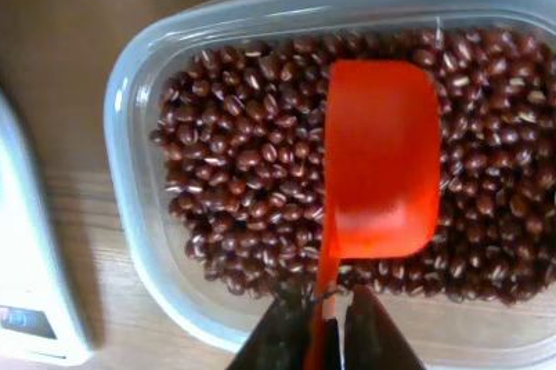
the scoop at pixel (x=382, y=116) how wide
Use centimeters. 3.0 cm
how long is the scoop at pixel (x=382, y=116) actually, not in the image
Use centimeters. 5.6 cm
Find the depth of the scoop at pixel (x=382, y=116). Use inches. 4.8 in
